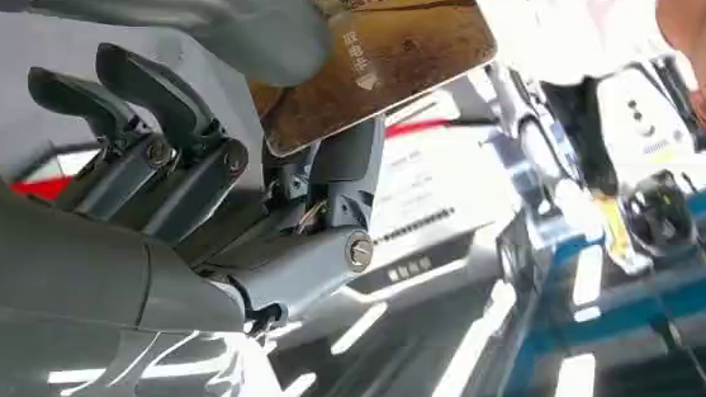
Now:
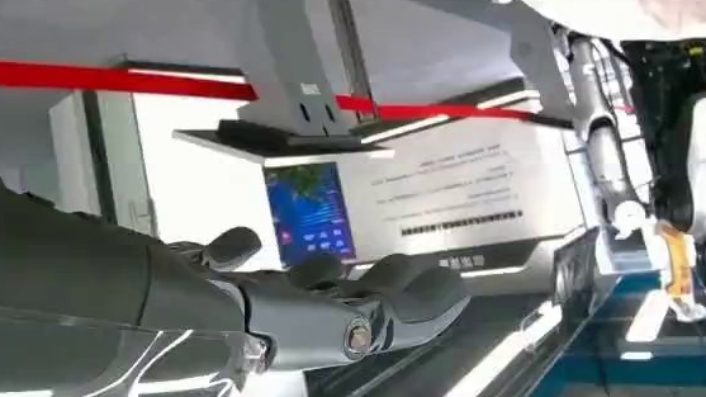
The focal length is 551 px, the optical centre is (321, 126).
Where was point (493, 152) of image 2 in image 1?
[416, 160]
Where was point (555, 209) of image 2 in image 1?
[486, 200]
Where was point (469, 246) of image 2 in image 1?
[413, 251]
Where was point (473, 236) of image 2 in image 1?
[414, 241]
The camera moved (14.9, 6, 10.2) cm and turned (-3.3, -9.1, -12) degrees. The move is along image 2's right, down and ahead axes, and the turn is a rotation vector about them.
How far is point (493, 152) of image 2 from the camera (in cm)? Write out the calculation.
Same point in image 1: (416, 160)
Lens distortion: small
Without the rotation = (416, 160) rotated by (3.3, 9.1, 12) degrees = (502, 158)
Parallax in x = 502 - 493 = 9 px, too small to triangulate
Estimated depth ≈ 740.9 cm
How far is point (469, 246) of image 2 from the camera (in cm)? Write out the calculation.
Same point in image 1: (413, 251)
Lens distortion: small
Without the rotation = (413, 251) rotated by (3.3, 9.1, 12) degrees = (478, 248)
Parallax in x = 478 - 469 = 9 px, too small to triangulate
Estimated depth ≈ 749.6 cm
